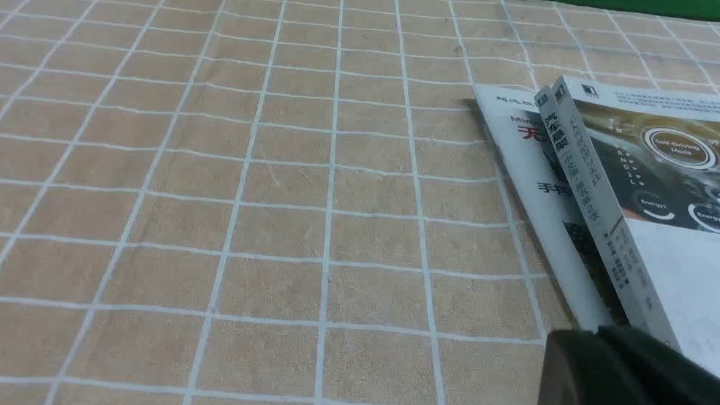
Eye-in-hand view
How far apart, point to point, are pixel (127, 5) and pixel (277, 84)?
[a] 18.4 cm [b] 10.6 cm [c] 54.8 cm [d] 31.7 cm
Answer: [a] 18.4 cm
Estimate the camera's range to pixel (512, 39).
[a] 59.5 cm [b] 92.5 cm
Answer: [a] 59.5 cm
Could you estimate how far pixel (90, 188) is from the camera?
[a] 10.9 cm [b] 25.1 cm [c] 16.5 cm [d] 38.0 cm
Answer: [d] 38.0 cm
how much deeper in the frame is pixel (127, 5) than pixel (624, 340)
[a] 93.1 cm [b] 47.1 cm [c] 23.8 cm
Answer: [b] 47.1 cm
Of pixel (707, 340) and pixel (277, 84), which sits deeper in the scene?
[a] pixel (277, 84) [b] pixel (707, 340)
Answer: [a] pixel (277, 84)
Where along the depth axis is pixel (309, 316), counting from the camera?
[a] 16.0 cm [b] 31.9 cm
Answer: [b] 31.9 cm
